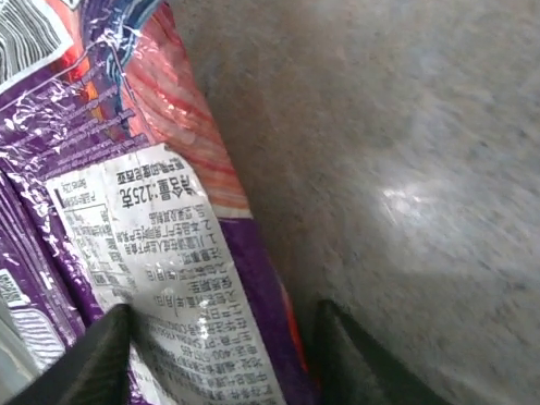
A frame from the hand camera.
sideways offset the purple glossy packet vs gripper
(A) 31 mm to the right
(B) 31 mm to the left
(B)
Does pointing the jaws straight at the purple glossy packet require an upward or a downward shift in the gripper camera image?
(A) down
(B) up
(B)
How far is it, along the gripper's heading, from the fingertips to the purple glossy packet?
6 mm.
